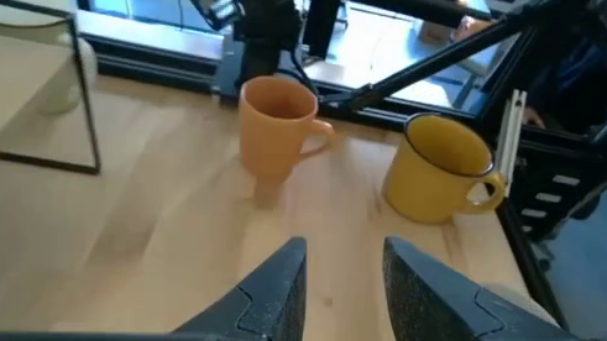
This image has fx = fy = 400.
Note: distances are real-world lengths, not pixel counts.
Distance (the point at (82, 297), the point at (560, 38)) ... 0.63 meters.
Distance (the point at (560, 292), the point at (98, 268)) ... 1.80 meters.
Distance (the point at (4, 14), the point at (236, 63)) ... 0.30 meters.
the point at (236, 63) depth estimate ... 0.63 meters.
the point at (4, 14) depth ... 0.43 meters.
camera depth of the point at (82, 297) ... 0.35 meters.
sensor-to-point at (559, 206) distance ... 0.72 meters.
